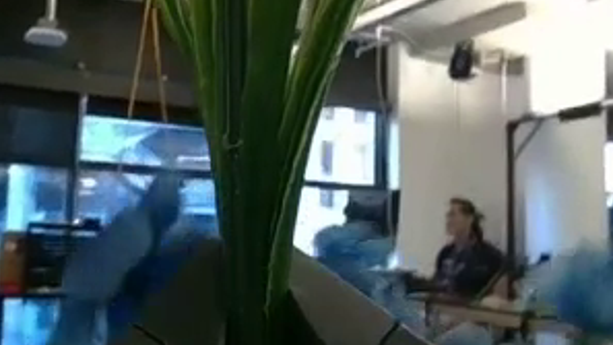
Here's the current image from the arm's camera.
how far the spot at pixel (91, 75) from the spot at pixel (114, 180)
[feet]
2.6 feet
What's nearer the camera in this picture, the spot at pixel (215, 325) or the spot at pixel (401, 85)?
The spot at pixel (215, 325)
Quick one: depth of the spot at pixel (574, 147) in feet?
15.9 feet
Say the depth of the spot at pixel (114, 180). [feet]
15.9 feet
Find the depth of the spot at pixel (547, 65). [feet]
17.5 feet
